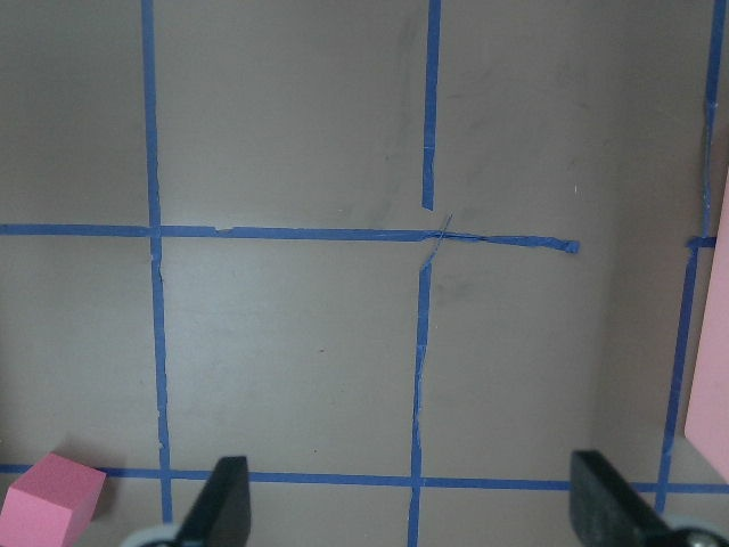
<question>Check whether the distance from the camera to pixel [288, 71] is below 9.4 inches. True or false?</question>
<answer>false</answer>
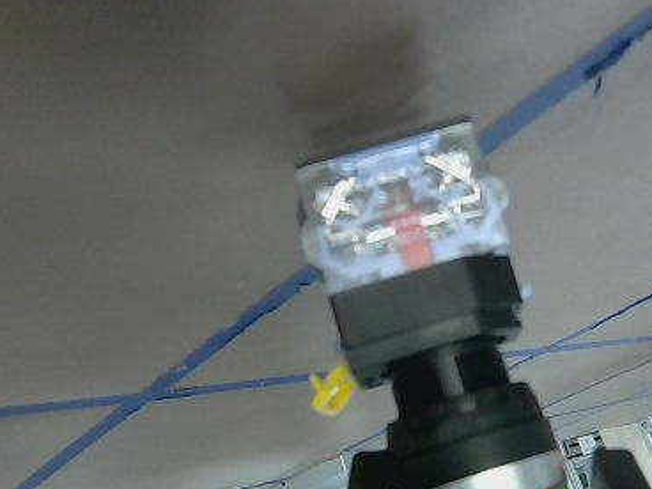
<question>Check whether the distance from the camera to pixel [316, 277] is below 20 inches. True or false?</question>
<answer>true</answer>
